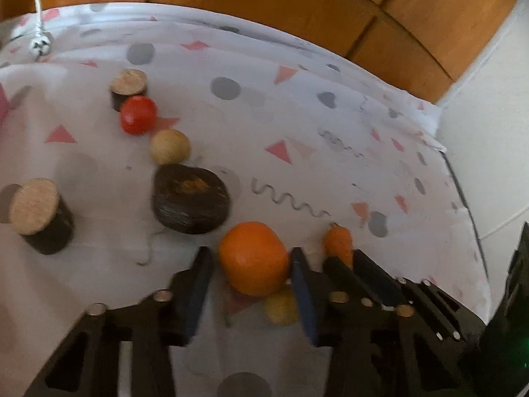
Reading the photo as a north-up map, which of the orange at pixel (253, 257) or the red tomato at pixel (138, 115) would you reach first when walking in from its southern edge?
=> the orange
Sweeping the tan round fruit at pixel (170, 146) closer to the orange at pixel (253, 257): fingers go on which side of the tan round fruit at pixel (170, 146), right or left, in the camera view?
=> left
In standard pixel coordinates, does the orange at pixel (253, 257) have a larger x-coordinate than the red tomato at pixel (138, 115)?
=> yes
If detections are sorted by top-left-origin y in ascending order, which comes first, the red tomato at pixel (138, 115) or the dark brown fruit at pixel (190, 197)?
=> the red tomato
